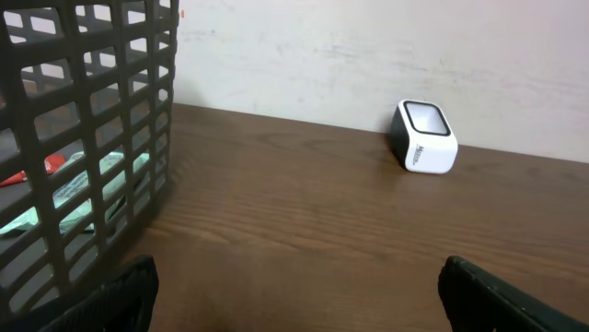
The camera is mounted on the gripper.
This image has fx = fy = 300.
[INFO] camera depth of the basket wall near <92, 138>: 17 centimetres.
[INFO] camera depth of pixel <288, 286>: 28 centimetres.
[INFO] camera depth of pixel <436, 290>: 30 centimetres.
